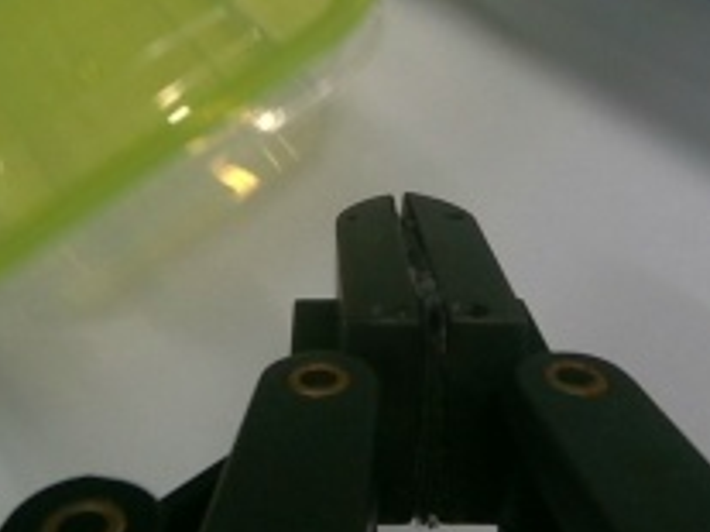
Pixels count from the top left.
Give a pixel on the box, and its distance along the optical axis in inches. -> (36,25), 7.8 inches
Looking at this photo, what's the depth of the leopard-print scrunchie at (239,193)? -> I'd need a view that shows the leopard-print scrunchie, and this one doesn't.
What's the distance to the spot at pixel (327,197) from the camera position? -> 6.8 inches
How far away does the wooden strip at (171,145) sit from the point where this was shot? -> I can't see the wooden strip here.
Need depth of the spot at pixel (649,420) from the camera. -> 2.6 inches
